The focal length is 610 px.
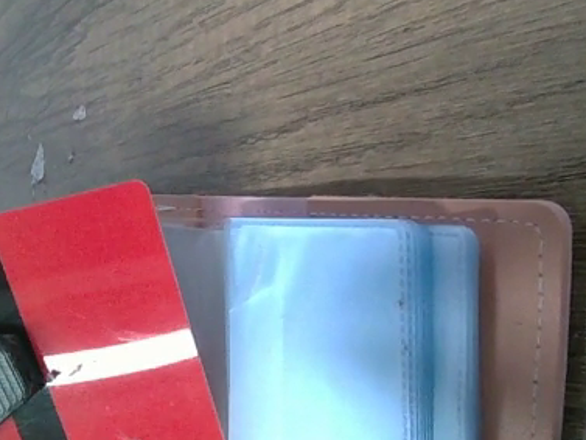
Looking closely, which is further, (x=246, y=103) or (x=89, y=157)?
(x=89, y=157)

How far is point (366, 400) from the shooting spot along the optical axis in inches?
4.45

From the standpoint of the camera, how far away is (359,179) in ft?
0.427

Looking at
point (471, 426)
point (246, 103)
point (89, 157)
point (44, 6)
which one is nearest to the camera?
point (471, 426)

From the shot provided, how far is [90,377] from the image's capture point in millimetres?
144

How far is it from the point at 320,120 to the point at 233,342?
0.180ft

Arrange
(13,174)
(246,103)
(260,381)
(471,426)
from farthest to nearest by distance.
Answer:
(13,174), (246,103), (260,381), (471,426)

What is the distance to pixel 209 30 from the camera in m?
0.171

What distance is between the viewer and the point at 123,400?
144 mm

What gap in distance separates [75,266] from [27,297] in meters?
0.013

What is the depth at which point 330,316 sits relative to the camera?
0.119 metres

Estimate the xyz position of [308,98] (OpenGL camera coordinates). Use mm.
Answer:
(4, 28, -142)

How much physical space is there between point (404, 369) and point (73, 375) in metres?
0.081

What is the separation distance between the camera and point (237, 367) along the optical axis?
0.462 feet

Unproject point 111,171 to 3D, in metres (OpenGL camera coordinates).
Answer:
(-0.061, 0.016, -0.212)

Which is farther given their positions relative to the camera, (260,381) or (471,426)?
(260,381)

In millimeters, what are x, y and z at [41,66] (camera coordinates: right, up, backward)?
(-99, 61, -254)

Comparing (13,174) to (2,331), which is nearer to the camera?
(2,331)

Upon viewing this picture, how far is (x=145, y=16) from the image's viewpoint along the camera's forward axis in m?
0.195

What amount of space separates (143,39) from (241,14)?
0.049 m

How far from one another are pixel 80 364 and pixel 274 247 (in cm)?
5.5

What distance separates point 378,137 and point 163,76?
0.087 metres

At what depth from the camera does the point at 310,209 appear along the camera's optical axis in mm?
141
